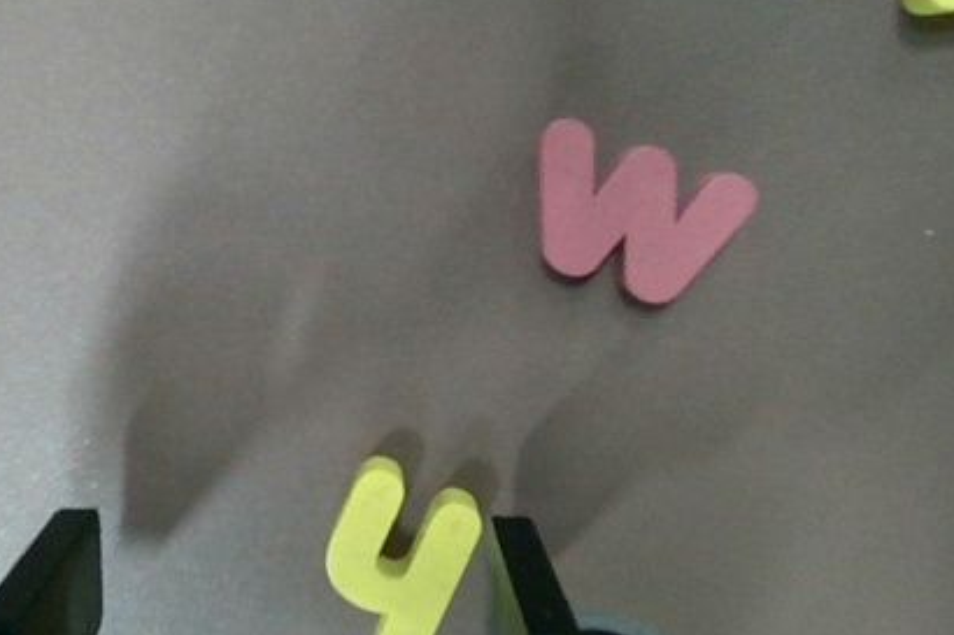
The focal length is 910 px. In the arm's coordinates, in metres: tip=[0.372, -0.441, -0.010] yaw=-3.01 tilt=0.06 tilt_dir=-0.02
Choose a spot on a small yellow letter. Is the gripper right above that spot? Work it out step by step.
Small yellow letter: at (413, 587)
Where the gripper would land: (292, 578)
Error right in the image ≈ 0.022 m
Error up in the image ≈ 0.002 m
Image right, in the arm's axes = (cos(yaw), sin(yaw)) = (cos(-3.01), sin(-3.01)) = (-0.991, -0.131)
Image up, in the arm's axes = (-sin(yaw), cos(yaw)) = (0.131, -0.991)
Move = error right × image right + error up × image up = 0.022 × (-0.991, -0.131) + 0.002 × (0.131, -0.991) = (-0.022, -0.005) m
Target = tip + move = (0.372, -0.441) + (-0.022, -0.005) = (0.350, -0.446) m
Distance to move = √((-0.022)² + (-0.005)²) = 0.023 m
Lined up (within 0.02 m)? 0.023 ≥ 0.02, so no
